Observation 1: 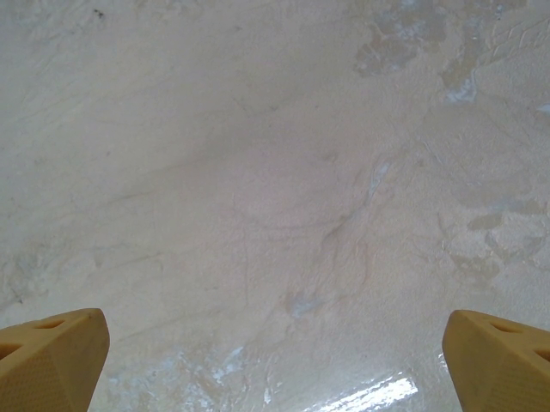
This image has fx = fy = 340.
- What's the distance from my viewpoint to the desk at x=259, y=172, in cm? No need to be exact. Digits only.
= 22
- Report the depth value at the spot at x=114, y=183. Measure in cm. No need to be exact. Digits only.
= 24
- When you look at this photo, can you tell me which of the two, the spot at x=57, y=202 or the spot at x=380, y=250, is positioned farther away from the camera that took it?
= spot at x=57, y=202
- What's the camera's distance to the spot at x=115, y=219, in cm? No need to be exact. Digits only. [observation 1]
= 24
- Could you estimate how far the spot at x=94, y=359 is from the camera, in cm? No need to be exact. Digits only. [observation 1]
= 9
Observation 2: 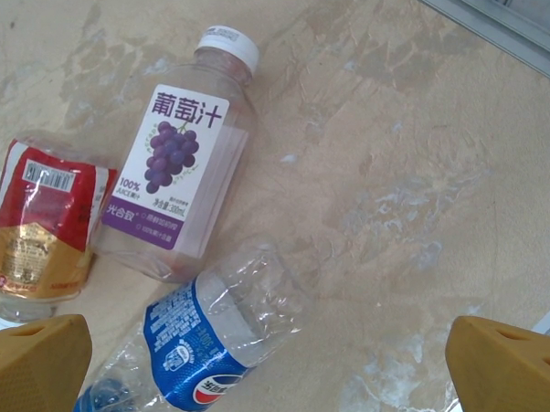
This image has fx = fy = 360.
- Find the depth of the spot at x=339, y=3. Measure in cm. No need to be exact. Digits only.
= 25
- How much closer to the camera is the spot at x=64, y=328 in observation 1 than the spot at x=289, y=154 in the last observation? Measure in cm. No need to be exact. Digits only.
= 16
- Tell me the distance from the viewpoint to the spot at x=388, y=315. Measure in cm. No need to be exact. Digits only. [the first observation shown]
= 20
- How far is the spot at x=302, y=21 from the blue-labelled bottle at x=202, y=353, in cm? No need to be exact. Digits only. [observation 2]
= 23
